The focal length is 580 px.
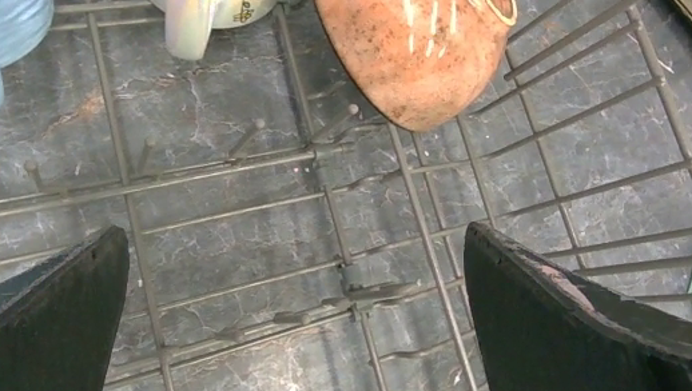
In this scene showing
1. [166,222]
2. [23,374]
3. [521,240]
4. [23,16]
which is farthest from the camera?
[521,240]

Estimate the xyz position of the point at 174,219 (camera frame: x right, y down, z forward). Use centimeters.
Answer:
(-9.9, 1.4, 32.6)

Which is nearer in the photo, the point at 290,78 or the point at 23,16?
the point at 23,16

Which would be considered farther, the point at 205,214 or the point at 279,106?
the point at 279,106

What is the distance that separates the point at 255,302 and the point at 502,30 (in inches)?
7.90

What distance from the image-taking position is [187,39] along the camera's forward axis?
249 millimetres

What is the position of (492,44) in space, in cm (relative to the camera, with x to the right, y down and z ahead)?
(7.2, -7.5, 28.8)

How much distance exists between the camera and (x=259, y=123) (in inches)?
14.13

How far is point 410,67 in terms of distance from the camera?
0.27 m

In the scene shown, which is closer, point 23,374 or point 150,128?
point 23,374

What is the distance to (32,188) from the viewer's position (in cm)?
29.9

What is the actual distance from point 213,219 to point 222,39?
0.12m

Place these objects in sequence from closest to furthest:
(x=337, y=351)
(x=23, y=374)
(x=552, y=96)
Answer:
(x=23, y=374) < (x=337, y=351) < (x=552, y=96)

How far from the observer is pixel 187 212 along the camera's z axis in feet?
1.08

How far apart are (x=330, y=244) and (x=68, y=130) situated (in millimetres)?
169

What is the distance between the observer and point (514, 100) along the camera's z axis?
1.470 ft

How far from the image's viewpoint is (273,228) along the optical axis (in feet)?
1.15

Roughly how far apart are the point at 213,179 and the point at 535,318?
0.26 m

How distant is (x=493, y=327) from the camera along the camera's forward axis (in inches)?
5.13

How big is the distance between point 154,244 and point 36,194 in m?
0.07

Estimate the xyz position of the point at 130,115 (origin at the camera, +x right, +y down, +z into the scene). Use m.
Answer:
(-0.127, -0.047, 0.328)

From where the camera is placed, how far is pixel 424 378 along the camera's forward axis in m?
0.37

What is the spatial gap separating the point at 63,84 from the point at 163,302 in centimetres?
13.6
